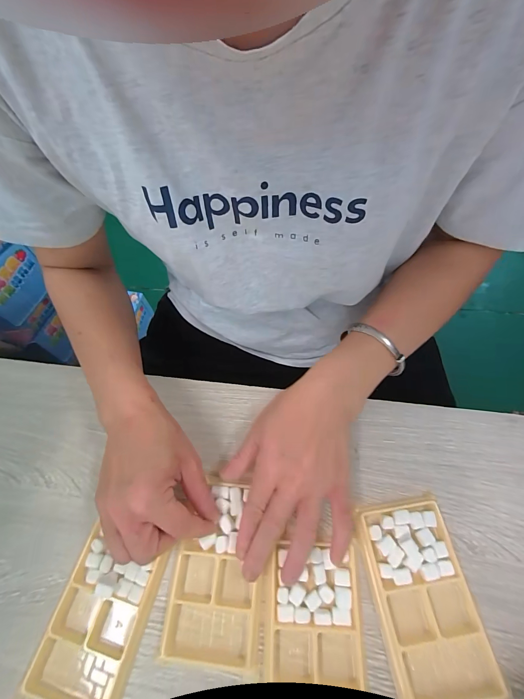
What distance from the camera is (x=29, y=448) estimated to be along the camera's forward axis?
1.078 feet

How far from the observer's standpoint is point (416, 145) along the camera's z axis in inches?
6.76

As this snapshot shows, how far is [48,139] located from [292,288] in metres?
0.190

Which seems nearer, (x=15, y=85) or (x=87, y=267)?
(x=15, y=85)

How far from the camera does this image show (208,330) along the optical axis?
0.383m

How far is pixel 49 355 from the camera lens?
562 millimetres

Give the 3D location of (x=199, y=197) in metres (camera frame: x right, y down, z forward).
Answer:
(-0.043, -0.103, 0.215)

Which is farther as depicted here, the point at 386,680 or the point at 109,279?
the point at 109,279

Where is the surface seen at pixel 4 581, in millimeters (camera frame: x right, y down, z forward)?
(-225, 203, 276)

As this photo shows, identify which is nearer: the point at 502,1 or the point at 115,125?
the point at 502,1

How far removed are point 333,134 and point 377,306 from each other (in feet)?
0.559

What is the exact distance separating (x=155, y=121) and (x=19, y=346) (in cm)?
50.0

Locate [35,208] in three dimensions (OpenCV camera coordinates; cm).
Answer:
(-18.2, -11.3, 25.4)

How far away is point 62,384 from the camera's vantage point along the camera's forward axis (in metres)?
0.358

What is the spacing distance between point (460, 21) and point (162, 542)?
1.144ft

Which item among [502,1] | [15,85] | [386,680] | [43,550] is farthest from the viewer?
[43,550]

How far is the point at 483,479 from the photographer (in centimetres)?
29.6

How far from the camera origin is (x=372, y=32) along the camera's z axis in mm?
141

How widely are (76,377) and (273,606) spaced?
0.986 feet

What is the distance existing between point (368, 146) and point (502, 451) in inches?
12.02

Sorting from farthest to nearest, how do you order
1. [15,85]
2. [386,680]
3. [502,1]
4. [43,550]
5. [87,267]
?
[87,267], [43,550], [386,680], [15,85], [502,1]

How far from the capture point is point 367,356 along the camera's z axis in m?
0.275

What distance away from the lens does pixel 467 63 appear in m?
0.145
